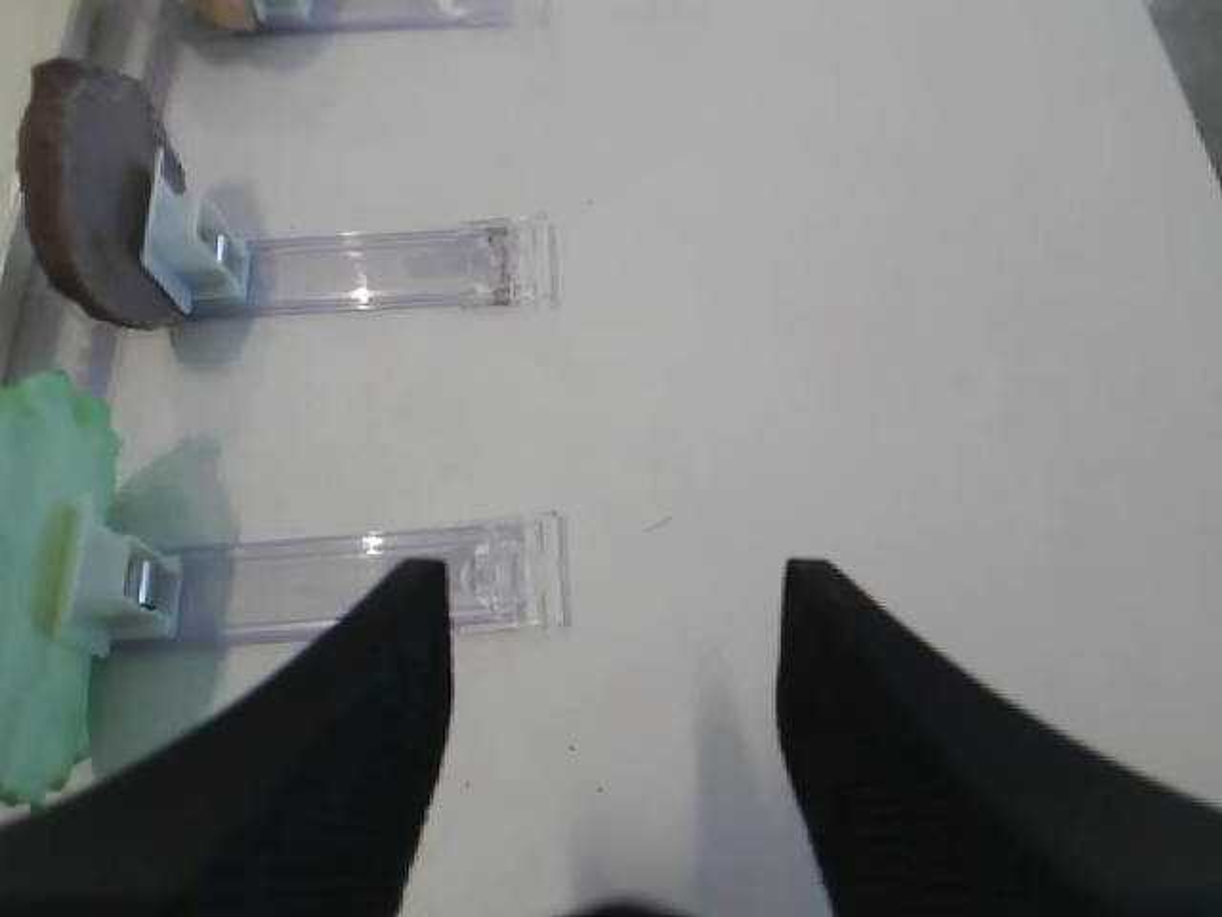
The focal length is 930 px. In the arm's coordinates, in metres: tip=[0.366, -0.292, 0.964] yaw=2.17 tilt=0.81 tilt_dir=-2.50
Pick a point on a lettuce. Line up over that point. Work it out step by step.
Lettuce: at (42, 575)
Going straight down, the gripper lands at: (632, 756)
Gap right in the picture ≈ -0.163 m
Gap up in the picture ≈ 0.043 m
Picture right, in the arm's axes = (cos(yaw), sin(yaw)) = (cos(2.17), sin(2.17)) = (-0.564, 0.826)
Picture up, in the arm's axes = (-sin(yaw), cos(yaw)) = (-0.826, -0.564)
Move = gap right × picture right + gap up × picture up = -0.163 × (-0.564, 0.826) + 0.043 × (-0.826, -0.564) = (0.056, -0.159) m
Goal = tip + move = (0.366, -0.292) + (0.056, -0.159) = (0.422, -0.451) m
Distance to move = √(0.056² + (-0.159)²) = 0.169 m
Lined up already (within 0.02 m)? 0.169 ≥ 0.02, so no
